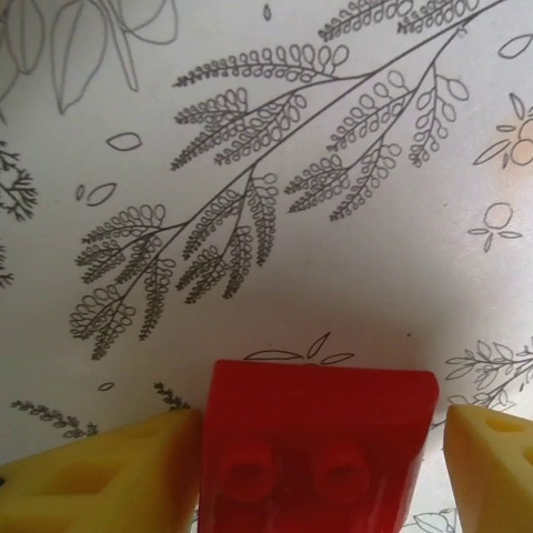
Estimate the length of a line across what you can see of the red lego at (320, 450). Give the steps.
Physical size ≈ 4.1 cm
Edge pixels: (202, 445), (421, 456)
Size in the image = √((421 − 202)² + (456 − 445)²) = 219 px
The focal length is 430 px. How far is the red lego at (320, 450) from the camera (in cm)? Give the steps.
Distance from the camera = focal length × physical size / size in the image = 430 × 4.1 / 219 = 8.1 cm
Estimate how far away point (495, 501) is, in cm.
6.9
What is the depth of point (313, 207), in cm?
8.1
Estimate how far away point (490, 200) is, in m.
0.09
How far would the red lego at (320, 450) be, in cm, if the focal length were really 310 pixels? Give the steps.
Distance from the camera = focal length × physical size / size in the image = 310 × 4.1 / 219 = 5.8 cm
